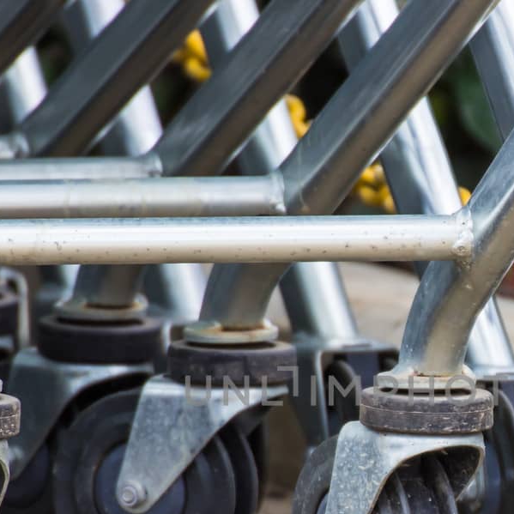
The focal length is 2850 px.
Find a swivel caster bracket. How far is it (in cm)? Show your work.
Location: (179, 433)
Endpoints: (117, 482), (282, 383)
Apparent size = sqrt((282 - 117)^2 + (482 - 383)^2) = 192 px
Actual size: about 13.6 cm
Distance from the camera = focal length * actual size / apparent size = 2850 * 13.6 / 192 = 201.9 cm
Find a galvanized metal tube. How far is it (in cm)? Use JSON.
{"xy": [223, 238], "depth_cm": 167.2}
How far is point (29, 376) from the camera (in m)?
2.141
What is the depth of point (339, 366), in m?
2.127
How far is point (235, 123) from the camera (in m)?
2.020
